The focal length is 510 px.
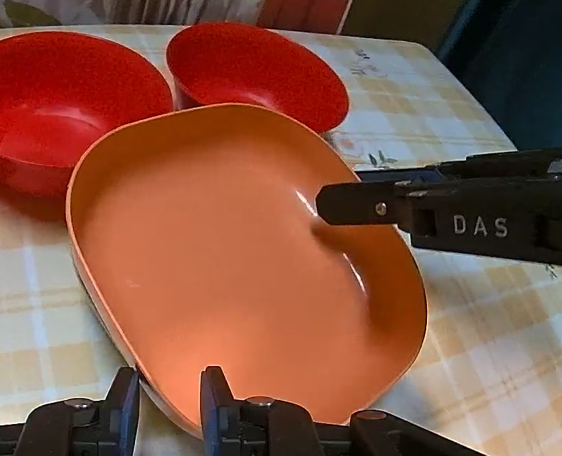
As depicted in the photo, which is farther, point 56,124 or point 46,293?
point 56,124

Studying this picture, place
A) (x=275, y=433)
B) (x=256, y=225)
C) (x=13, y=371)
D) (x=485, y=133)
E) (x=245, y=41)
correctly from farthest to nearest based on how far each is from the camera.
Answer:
1. (x=485, y=133)
2. (x=245, y=41)
3. (x=256, y=225)
4. (x=13, y=371)
5. (x=275, y=433)

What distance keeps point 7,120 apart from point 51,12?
0.704 ft

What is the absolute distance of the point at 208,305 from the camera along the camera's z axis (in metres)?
0.207

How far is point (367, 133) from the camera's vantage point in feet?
1.231

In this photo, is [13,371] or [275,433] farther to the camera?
[13,371]

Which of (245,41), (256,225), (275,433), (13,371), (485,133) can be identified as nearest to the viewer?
(275,433)

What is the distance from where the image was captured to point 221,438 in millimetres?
97

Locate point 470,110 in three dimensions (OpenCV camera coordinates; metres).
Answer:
(0.193, -0.116, 0.475)

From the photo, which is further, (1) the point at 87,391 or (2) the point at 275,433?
(1) the point at 87,391

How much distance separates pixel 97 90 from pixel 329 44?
25.4 cm

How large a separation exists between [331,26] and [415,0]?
0.124m

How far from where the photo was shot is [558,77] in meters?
0.452

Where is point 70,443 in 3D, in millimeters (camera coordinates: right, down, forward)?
(-36, 39, 79)

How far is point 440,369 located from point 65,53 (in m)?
0.269

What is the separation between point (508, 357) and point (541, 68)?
33.5 cm

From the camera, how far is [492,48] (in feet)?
1.802

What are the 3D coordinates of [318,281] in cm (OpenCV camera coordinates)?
(1.8, 2.5, 23.5)

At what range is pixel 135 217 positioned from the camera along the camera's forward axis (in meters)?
0.207

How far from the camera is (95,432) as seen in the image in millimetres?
89

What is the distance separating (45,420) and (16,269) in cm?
14.4

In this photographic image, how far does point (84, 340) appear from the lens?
20.0 centimetres

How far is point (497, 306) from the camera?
309 mm
